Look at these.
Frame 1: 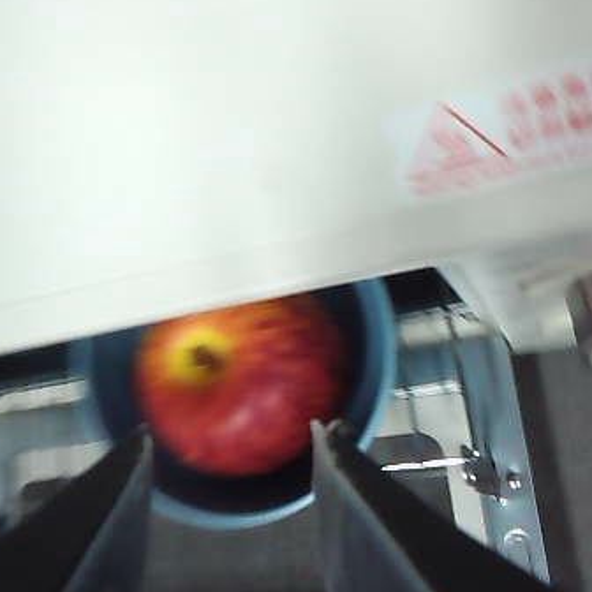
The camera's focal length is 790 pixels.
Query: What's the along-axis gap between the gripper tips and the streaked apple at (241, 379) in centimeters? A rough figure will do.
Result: 12 centimetres
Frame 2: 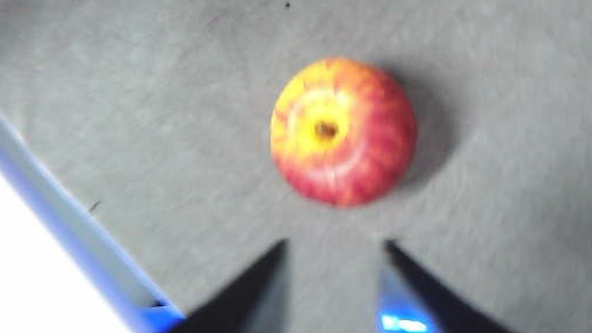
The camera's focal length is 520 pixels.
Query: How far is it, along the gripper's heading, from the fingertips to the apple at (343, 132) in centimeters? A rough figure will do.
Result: 12 centimetres
